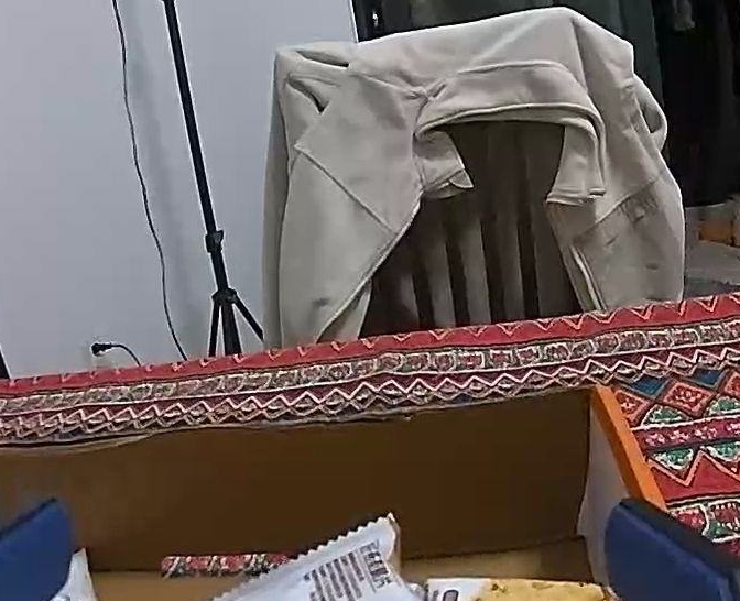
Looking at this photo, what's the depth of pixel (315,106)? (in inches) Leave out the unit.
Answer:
42.4
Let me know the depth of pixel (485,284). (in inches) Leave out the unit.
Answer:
44.6
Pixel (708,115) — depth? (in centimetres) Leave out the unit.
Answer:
299.9
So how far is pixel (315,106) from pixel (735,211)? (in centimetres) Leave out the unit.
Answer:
255.5
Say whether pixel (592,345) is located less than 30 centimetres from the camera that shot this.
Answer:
No.
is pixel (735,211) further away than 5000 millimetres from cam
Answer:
No.
